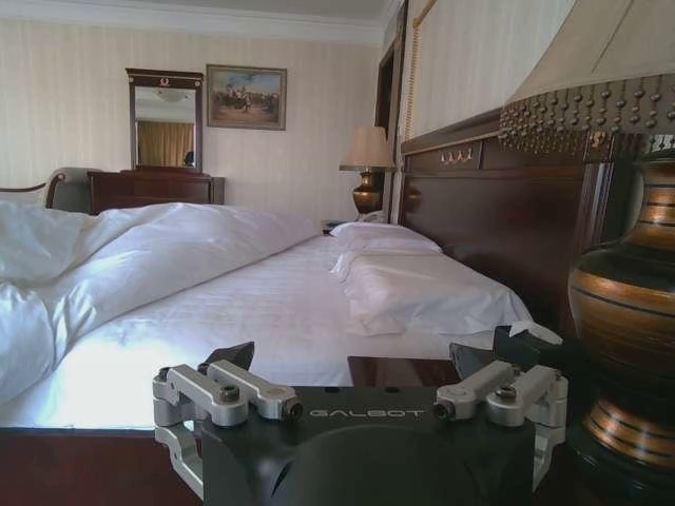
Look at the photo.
**Question:** Tell me how far into the scene the spot at pixel x=117, y=91 sits, measured from the camera.
**Answer:** approx. 13.7 feet

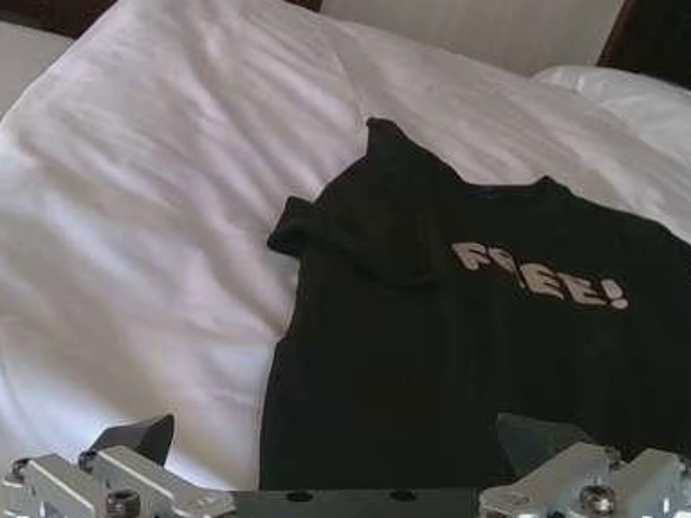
**Question:** Tell me how far into the scene the spot at pixel x=258, y=251 sits, measured from the camera.
**Answer:** approx. 1.8 feet

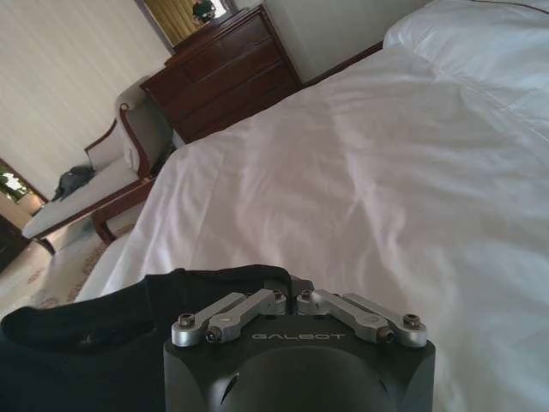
**Question:** Tell me how far into the scene the spot at pixel x=193, y=175 sits, measured from the camera.
**Answer:** approx. 3.8 feet

